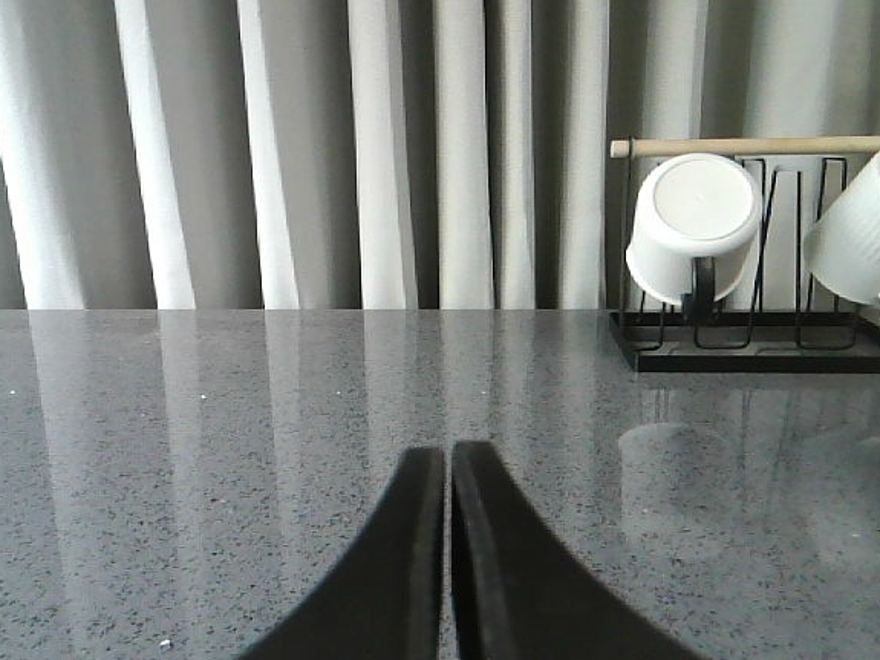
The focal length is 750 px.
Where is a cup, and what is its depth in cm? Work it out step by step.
Position in the image: (697, 210)
Edges: (666, 302), (717, 156)
Span in pixels = √((717 − 666)² + (302 − 156)²) = 155 px
Real span ≈ 11.6 cm
Distance = focal length × real span ÷ span in pixels = 750 × 11.6 ÷ 155 = 56.1 cm
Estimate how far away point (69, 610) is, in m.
0.33
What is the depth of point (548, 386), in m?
0.57
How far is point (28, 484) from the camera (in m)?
0.44
